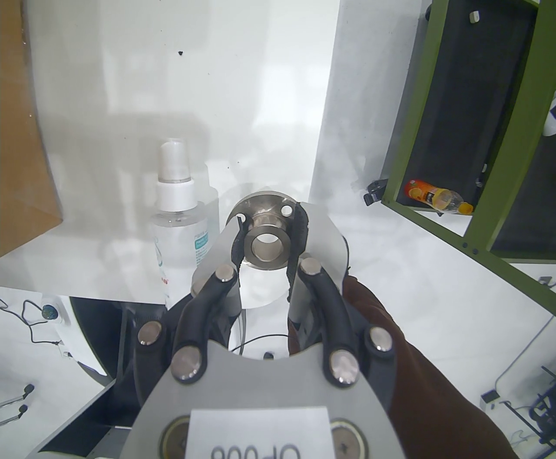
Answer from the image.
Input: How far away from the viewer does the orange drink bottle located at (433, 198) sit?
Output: 57.1 cm
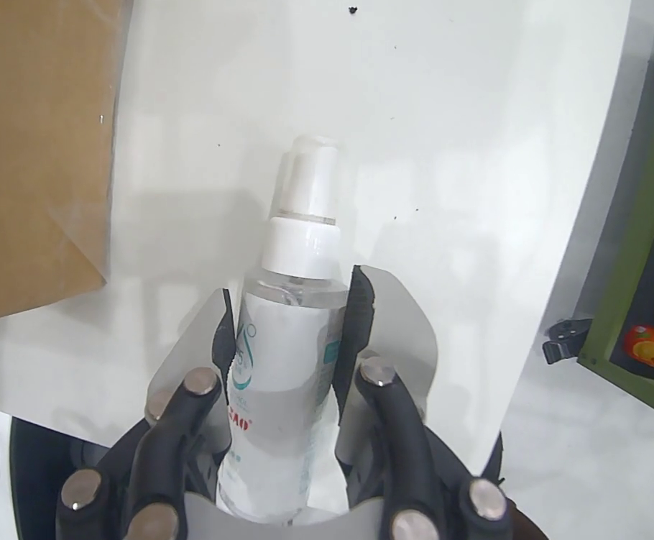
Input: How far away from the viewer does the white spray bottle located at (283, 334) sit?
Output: 10.7 cm
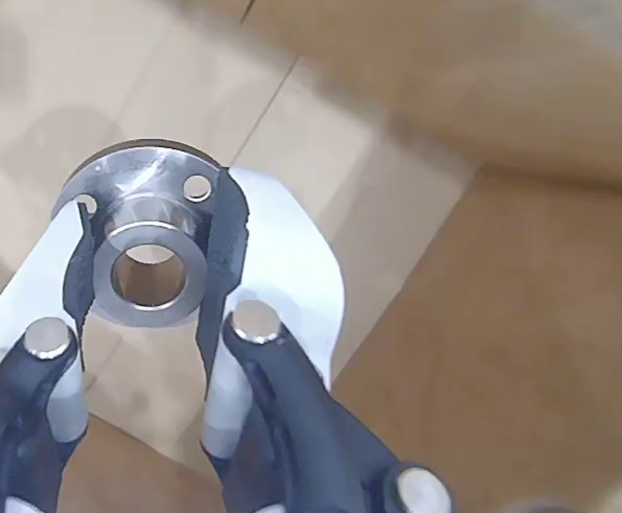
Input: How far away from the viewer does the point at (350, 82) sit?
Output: 23.6 cm
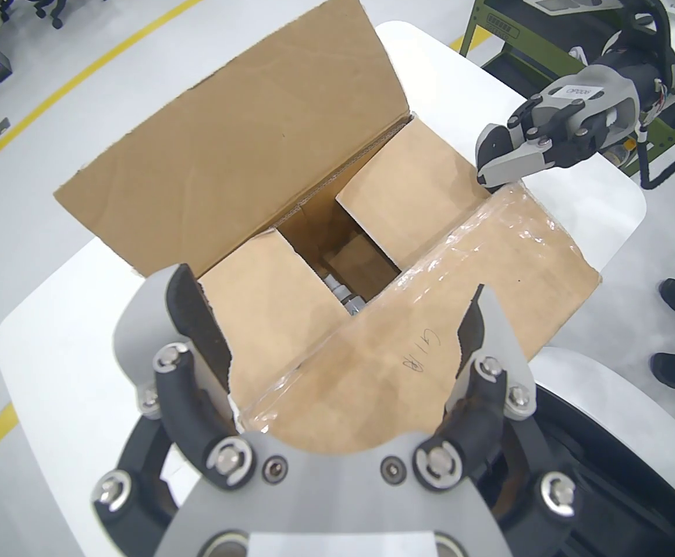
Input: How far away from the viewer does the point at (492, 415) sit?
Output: 7.3 cm
